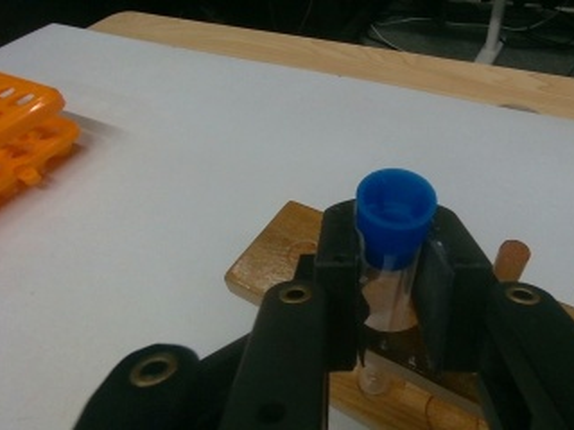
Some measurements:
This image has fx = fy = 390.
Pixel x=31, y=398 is zero centimetres above the work surface.
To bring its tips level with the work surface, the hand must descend nine centimetres.
